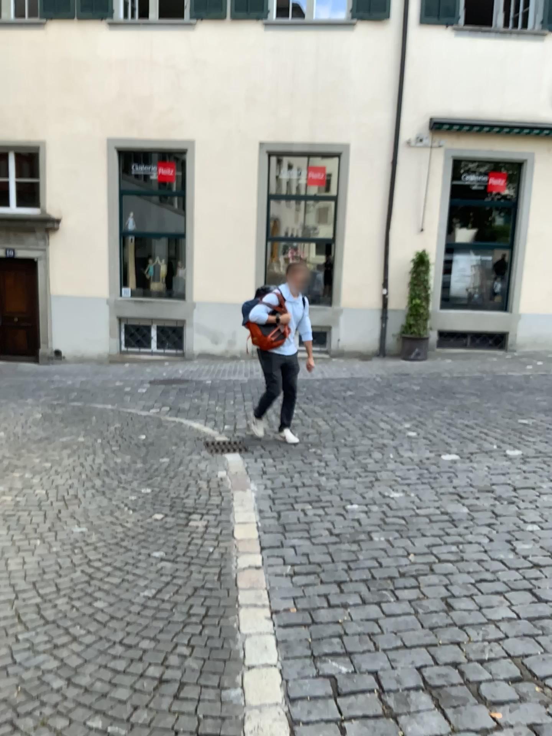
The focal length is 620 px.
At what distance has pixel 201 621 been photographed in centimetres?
268

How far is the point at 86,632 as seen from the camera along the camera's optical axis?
8.40 ft

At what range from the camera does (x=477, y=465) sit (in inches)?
193

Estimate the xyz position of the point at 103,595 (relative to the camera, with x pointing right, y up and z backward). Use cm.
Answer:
(-81, -108, -289)

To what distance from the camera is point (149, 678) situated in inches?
89.3

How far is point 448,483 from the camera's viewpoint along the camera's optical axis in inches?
178

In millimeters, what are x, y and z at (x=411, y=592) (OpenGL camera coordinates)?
(629, -1064, -2900)

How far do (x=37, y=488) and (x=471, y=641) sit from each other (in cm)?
310

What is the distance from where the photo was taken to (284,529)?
375cm

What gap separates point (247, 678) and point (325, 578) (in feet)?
2.91

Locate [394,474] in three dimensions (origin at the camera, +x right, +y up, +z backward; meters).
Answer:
(0.90, -0.84, -4.78)

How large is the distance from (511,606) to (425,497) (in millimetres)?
1492

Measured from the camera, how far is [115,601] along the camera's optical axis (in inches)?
112

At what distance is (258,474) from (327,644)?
7.89 ft

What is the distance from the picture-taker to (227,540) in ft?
11.7

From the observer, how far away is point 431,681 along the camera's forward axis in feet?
7.33
